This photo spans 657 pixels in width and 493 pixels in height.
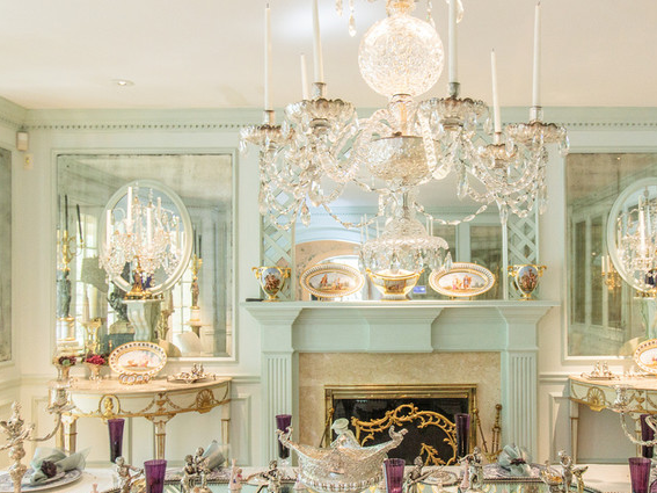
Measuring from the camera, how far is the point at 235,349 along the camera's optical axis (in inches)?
166

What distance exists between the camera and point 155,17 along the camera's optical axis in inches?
115

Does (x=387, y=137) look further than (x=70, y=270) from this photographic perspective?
No

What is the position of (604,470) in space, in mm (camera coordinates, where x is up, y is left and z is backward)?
(-782, -963, -2208)

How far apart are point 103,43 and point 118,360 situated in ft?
6.23

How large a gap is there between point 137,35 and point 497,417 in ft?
9.26

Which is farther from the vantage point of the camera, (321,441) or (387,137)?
(321,441)

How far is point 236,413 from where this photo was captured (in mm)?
4151

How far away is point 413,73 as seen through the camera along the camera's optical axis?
173 cm

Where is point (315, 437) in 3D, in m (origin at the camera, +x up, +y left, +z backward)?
(-1.16, 0.07, -4.03)

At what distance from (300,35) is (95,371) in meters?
2.36

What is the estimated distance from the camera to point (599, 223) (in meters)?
4.02

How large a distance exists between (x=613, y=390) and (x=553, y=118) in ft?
5.52

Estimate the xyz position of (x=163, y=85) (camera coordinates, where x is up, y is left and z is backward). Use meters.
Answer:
(0.88, 0.89, -3.84)

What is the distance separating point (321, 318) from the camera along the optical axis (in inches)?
159

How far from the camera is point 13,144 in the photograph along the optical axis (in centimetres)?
436

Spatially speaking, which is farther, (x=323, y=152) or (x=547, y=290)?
(x=547, y=290)

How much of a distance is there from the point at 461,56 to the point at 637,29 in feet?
2.66

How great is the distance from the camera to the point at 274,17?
2881 mm

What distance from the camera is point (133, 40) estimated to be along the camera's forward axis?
10.4 ft

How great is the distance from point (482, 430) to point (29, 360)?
2834 mm
